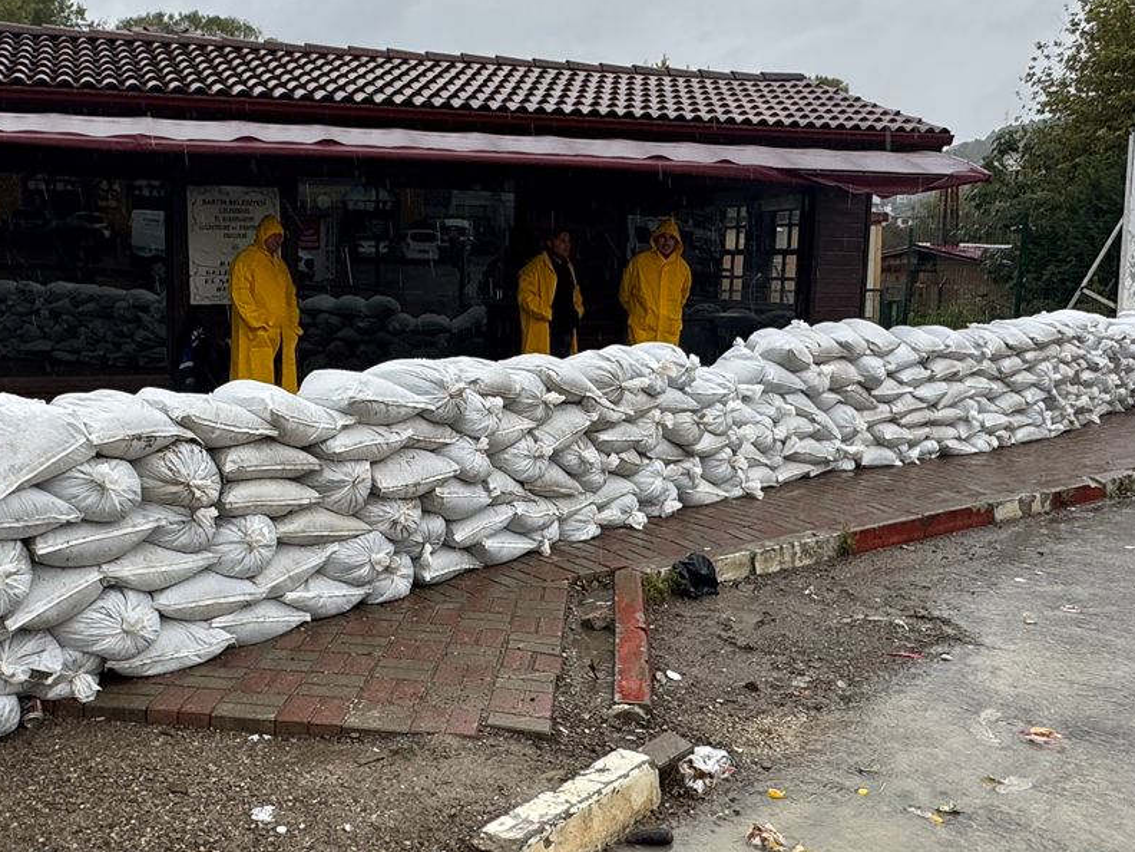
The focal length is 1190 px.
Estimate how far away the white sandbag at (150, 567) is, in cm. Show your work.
Opposite edges: (112, 586), (204, 551)
True span ≈ 31.6 cm
Span in the image = √((204 − 112)² + (586 − 551)²) = 98 px
Distance from the camera = focal length × true span / span in the image = 1190 × 31.6 / 98 = 383.7 cm
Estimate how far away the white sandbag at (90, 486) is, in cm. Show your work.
Opposite edges: (39, 484), (141, 484)
True span ≈ 31.0 cm
Span in the image = 141 − 39 = 102 px
Distance from the camera = focal length × true span / span in the image = 1190 × 31.0 / 102 = 361.7 cm
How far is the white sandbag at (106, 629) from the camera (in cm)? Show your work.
Opposite edges: (52, 630), (159, 630)
True span ≈ 33.2 cm
Span in the image = 159 − 52 = 107 px
Distance from the camera = focal length × true span / span in the image = 1190 × 33.2 / 107 = 369.2 cm
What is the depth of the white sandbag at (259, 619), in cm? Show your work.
Opposite edges: (209, 622), (310, 614)
True span ≈ 35.0 cm
Span in the image = √((310 − 209)² + (622 − 614)²) = 101 px
Distance from the camera = focal length × true span / span in the image = 1190 × 35.0 / 101 = 412.4 cm
